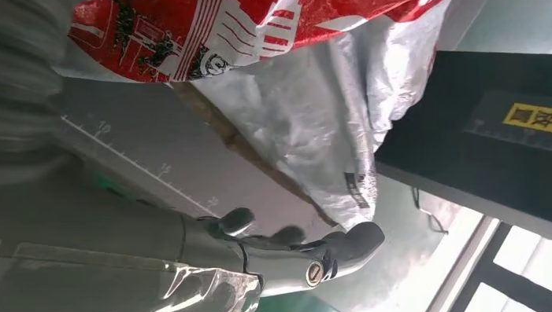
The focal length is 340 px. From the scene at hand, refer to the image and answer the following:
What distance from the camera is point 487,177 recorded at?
24.7cm

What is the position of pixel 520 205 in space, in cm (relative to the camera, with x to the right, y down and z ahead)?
(16.8, 3.4, 22.3)

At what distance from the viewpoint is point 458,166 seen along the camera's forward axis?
0.27m

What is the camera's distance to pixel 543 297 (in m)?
1.58

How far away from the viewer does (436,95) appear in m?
0.32

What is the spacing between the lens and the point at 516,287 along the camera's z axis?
1671mm

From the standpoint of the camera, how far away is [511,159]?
24.3cm

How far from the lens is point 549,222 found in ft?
0.68

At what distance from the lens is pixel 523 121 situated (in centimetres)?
25.3

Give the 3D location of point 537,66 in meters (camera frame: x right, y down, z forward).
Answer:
(0.222, -0.076, 0.273)

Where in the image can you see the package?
(313, 106)
